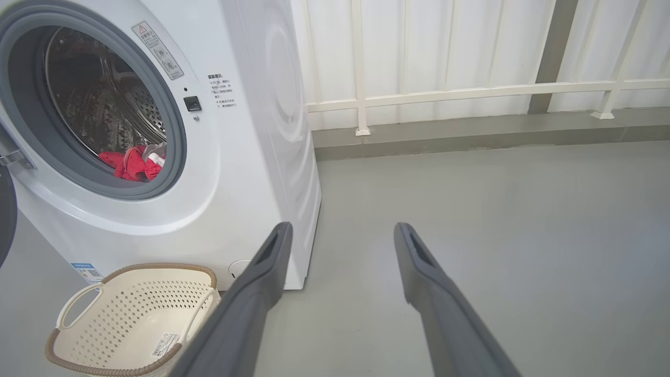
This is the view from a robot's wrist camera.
Query: Which is further off, the spot at (580, 184) or the white railing near (445, 94)?
Result: white railing near (445, 94)
Query: Which is further off, the spot at (300, 168) or the spot at (556, 14)?
Result: spot at (556, 14)
Query: What is the depth value of the spot at (391, 165), in centimeters?
Result: 104.9
Query: From this vantage point, how far off is the spot at (407, 71), in centimeters?
Result: 104.3
